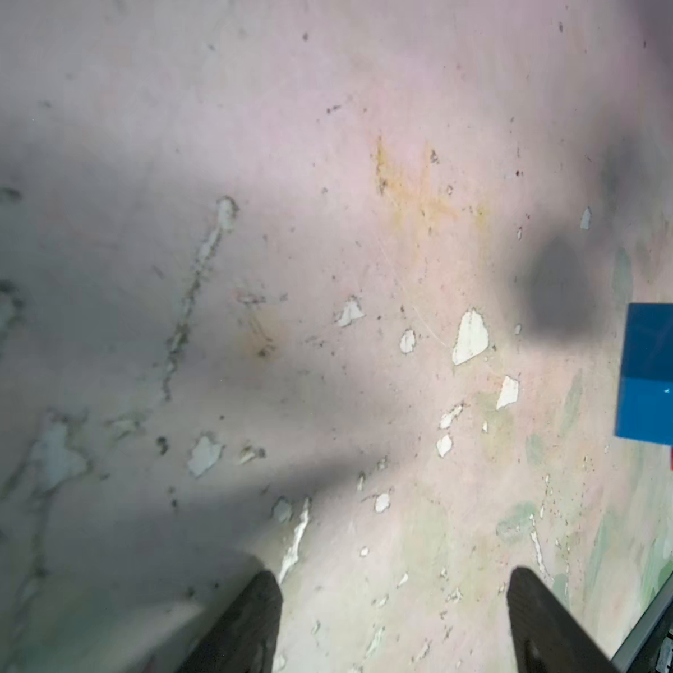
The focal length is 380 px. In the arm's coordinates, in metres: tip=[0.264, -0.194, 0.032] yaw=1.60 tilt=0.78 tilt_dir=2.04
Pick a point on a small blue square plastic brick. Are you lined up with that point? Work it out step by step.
Small blue square plastic brick: pixel (664, 382)
Going straight down, the gripper lands at: (346, 535)
Error right in the image ≈ 0.077 m
Error up in the image ≈ 0.040 m
Image right, in the arm's axes = (cos(yaw), sin(yaw)) = (cos(1.60), sin(1.60)) = (-0.029, 1.000)
Image up, in the arm's axes = (-sin(yaw), cos(yaw)) = (-1.000, -0.029)
Move = error right × image right + error up × image up = 0.077 × (-0.029, 1.000) + 0.040 × (-1.000, -0.029) = (-0.042, 0.076) m
New position = tip + move = (0.264, -0.194) + (-0.042, 0.076) = (0.222, -0.118) m
Length of the move = √((-0.042)² + 0.076²) = 0.087 m
Lined up (within 0.02 m)? 0.087 ≥ 0.02, so no
